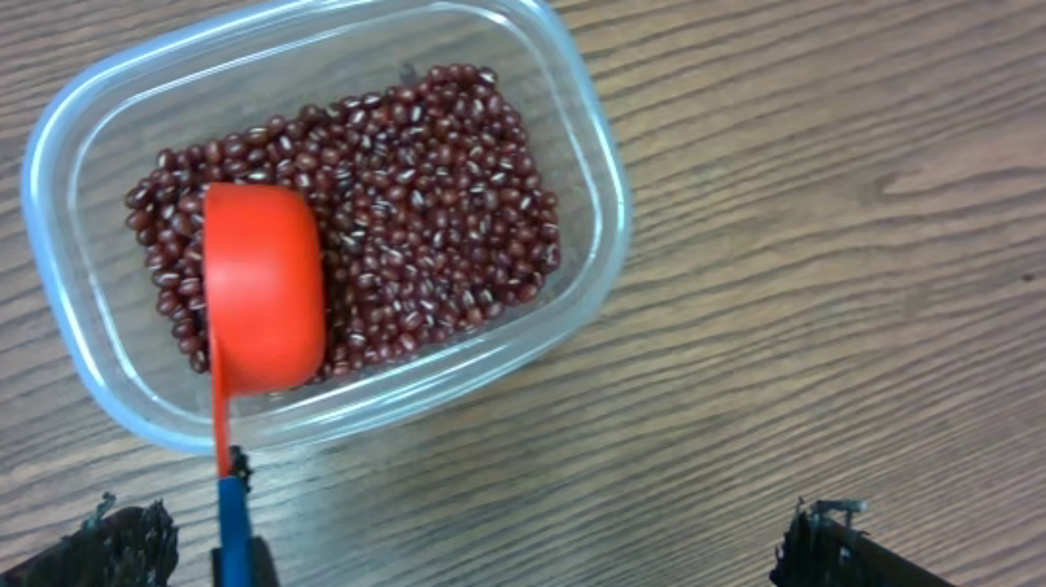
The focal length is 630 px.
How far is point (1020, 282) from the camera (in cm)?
27.3
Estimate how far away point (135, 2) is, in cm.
24.1
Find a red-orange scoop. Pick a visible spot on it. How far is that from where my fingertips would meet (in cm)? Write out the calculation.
Where the fingertips would meet: at (481, 542), depth ~ 9.5 cm
Red-orange scoop: at (260, 248), depth ~ 16.4 cm
Forward = object depth - fingertip depth = 16.4 - 9.5 = 6.9 cm
Right of the fingertips ~ -5.8 cm
Down from the fingertips ~ -5.2 cm
Straight-line distance = sqrt(forward**2 + right**2 + down**2) = sqrt(6.9**2 + (-5.8)**2 + (-5.2)**2) = 10.4 cm
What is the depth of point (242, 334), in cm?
16.1
